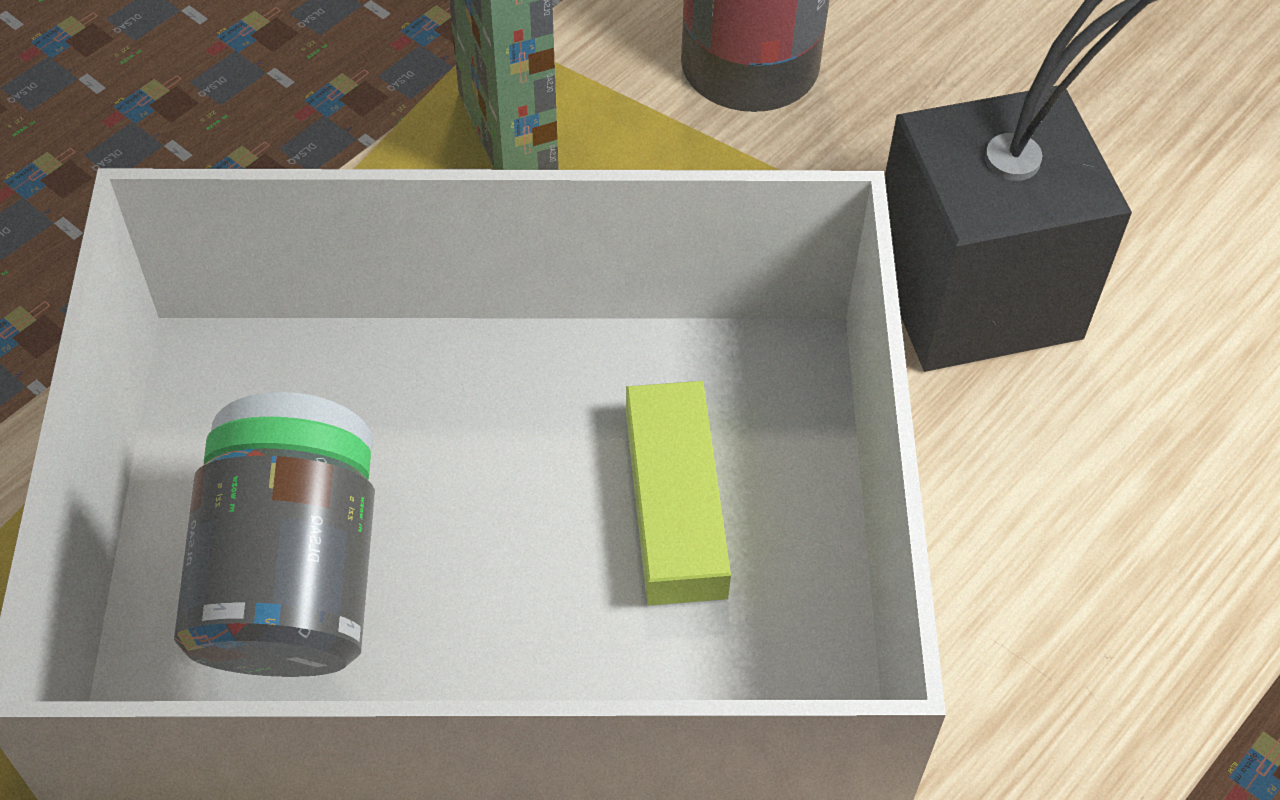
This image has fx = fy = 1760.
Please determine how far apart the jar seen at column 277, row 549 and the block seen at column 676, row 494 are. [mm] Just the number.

230

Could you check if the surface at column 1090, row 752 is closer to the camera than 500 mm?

Nope.

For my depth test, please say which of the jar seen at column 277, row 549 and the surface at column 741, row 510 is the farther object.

surface at column 741, row 510

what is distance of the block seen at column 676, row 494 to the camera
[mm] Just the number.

895

